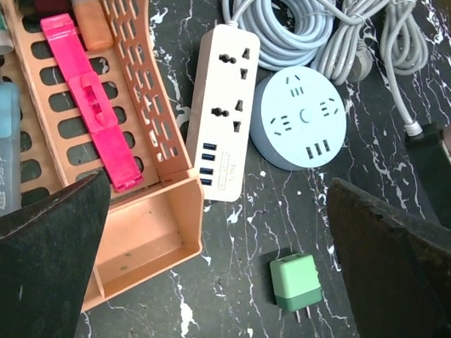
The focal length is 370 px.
### Forward distance along the approach axis, fingertips to the white adapter seen at 218,131?
Estimated 13.3 centimeters.

### Compute the distance along the gripper's forward axis from the finger tips to the green cube seen at 294,271.
It's 4.6 centimeters.

### right shift needed to reach the green cube seen at 294,271? (yes/no)
yes

